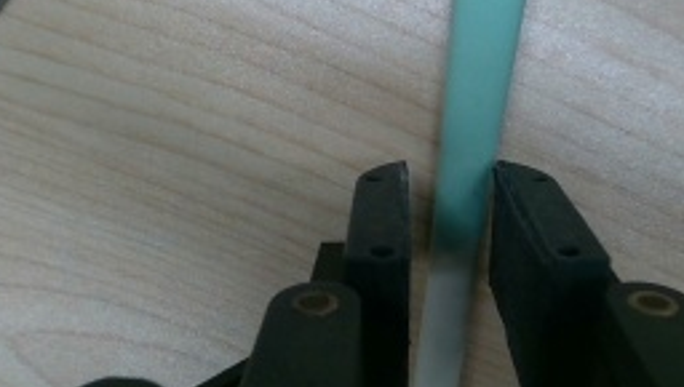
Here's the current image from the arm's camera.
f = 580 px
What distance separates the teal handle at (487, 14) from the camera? About 97 mm
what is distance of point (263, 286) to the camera About 119 mm
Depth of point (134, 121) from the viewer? About 116 mm
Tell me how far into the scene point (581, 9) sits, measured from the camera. About 102 mm
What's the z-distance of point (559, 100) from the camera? About 105 mm
